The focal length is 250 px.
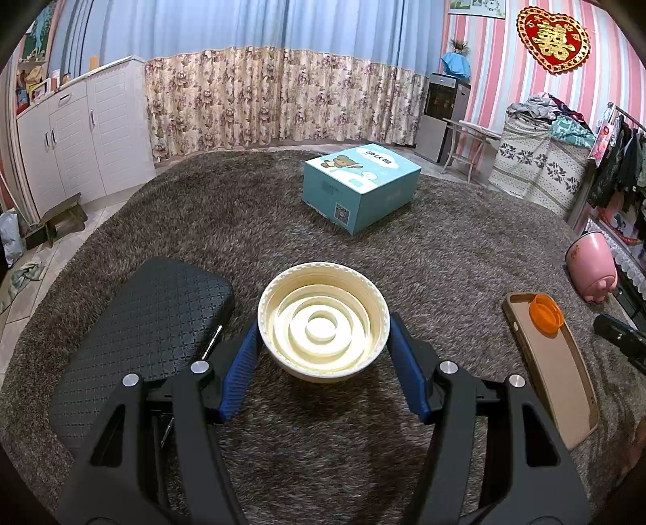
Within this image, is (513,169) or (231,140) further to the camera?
(231,140)

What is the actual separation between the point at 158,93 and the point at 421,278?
2190mm

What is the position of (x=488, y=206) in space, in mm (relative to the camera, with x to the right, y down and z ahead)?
(233, -71, 291)

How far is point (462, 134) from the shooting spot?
2.06 meters

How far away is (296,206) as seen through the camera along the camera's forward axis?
245 mm

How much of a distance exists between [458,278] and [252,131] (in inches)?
86.32

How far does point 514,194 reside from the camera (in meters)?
1.53

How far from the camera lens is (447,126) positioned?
2.07 metres

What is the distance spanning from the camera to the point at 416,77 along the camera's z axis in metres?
2.08

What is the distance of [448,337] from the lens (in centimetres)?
14.6

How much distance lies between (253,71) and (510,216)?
82.85 inches

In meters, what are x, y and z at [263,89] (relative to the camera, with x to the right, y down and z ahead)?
(-0.494, -1.401, 1.707)

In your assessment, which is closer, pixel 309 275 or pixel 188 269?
pixel 309 275

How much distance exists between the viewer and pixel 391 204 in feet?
0.79

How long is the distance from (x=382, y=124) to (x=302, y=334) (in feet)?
9.20

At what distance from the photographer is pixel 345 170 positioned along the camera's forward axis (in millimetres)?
214

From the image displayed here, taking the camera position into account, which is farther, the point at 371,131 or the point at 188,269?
the point at 371,131
